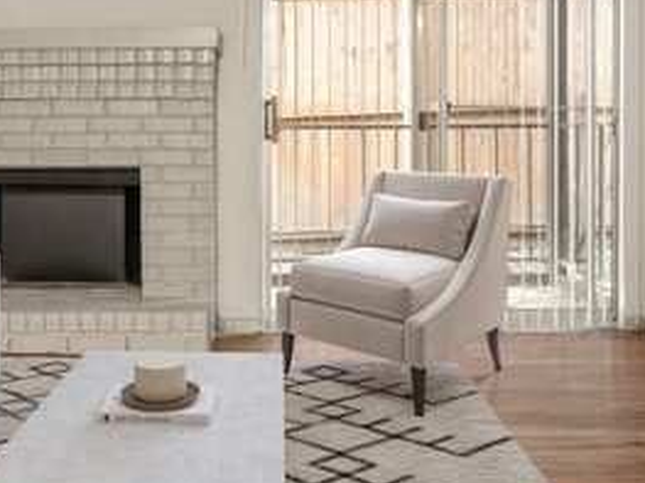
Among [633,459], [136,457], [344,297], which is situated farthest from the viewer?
[344,297]

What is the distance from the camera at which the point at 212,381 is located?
3.07m

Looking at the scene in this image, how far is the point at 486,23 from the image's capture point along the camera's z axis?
548cm

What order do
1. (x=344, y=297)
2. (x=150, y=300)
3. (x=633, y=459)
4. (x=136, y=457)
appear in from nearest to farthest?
(x=136, y=457) → (x=633, y=459) → (x=344, y=297) → (x=150, y=300)

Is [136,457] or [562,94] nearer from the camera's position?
[136,457]

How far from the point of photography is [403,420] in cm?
387

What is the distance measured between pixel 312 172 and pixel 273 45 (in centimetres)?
74

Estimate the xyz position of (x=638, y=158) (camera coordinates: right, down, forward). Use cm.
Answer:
(171, -46, 558)

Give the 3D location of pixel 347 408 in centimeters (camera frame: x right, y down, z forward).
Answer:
(9, 64, 402)

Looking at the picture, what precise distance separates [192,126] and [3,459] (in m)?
3.29

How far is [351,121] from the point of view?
5.66 metres

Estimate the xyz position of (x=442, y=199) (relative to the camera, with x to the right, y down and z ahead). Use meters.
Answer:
(0.55, -0.19, 4.69)

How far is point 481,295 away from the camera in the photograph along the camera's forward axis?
4.38 m

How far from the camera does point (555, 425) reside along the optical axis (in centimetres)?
387

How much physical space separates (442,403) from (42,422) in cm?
195

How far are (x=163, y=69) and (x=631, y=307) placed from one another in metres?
2.83

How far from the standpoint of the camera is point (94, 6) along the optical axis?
5.41m

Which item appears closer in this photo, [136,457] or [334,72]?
[136,457]

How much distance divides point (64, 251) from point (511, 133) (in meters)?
2.49

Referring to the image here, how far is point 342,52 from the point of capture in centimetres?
557

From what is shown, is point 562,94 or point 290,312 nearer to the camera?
point 290,312

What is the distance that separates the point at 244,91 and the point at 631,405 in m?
2.57

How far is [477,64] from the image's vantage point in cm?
551
